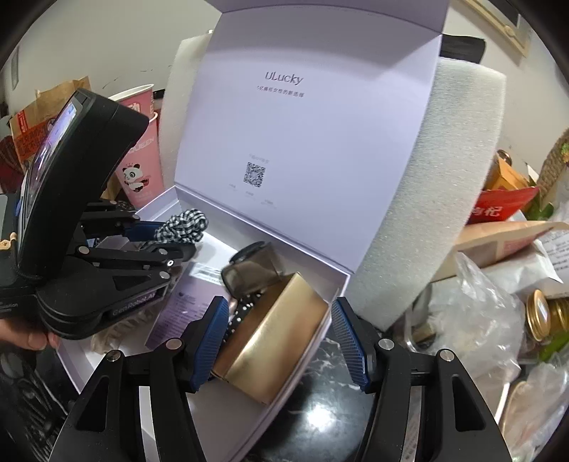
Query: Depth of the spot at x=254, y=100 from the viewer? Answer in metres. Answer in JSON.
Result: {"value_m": 0.161}
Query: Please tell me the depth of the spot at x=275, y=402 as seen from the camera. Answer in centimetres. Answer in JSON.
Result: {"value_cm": 12.3}
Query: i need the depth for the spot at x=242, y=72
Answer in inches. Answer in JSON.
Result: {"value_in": 6.1}
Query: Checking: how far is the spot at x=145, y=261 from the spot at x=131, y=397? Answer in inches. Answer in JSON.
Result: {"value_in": 3.5}
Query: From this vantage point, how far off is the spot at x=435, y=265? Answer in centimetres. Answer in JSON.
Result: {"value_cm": 13.7}
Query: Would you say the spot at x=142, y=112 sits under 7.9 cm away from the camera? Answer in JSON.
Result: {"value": false}
